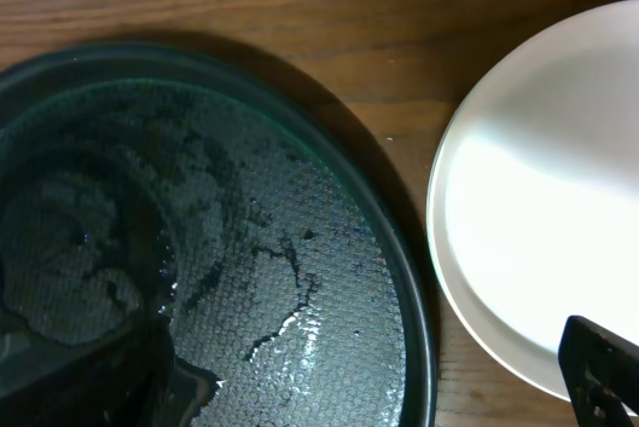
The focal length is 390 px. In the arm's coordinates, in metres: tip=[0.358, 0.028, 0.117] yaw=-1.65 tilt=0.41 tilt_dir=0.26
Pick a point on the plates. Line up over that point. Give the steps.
Plates: at (603, 197)
Going straight down, the gripper lands at: (390, 261)
Error right in the image ~ 0.110 m
Error up in the image ~ 0.036 m
Image right, in the arm's axes = (cos(yaw), sin(yaw)) = (cos(-1.65), sin(-1.65)) = (-0.079, -0.997)
Image up, in the arm's axes = (-sin(yaw), cos(yaw)) = (0.997, -0.079)
Move = error right * image right + error up * image up = 0.110 * (-0.079, -0.997) + 0.036 * (0.997, -0.079) = (0.027, -0.113) m
New position = tip + move = (0.358, 0.028) + (0.027, -0.113) = (0.385, -0.085) m
Distance to move = sqrt(0.027**2 + (-0.113)**2) = 0.116 m
Lined up before the move (within 0.02 m)? 0.116 >= 0.02, so no
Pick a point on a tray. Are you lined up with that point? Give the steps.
Tray: at (218, 235)
Going straight down, the gripper lands at: (390, 261)
Error right in the image ~ -0.102 m
Error up in the image ~ 0.012 m
Image right, in the arm's axes = (cos(yaw), sin(yaw)) = (cos(-1.65), sin(-1.65)) = (-0.079, -0.997)
Image up, in the arm's axes = (-sin(yaw), cos(yaw)) = (0.997, -0.079)
Move = error right * image right + error up * image up = -0.102 * (-0.079, -0.997) + 0.012 * (0.997, -0.079) = (0.020, 0.101) m
New position = tip + move = (0.358, 0.028) + (0.020, 0.101) = (0.378, 0.129) m
Distance to move = sqrt(0.020**2 + 0.101**2) = 0.103 m
Lined up (within 0.02 m)? 0.103 >= 0.02, so no
